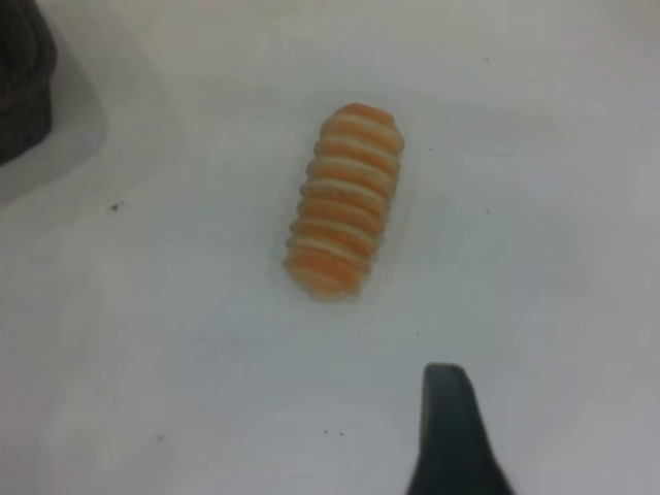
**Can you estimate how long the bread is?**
145 millimetres.

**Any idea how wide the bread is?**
63 millimetres.

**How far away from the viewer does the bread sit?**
426 millimetres.

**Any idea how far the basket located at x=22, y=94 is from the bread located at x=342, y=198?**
229 millimetres.

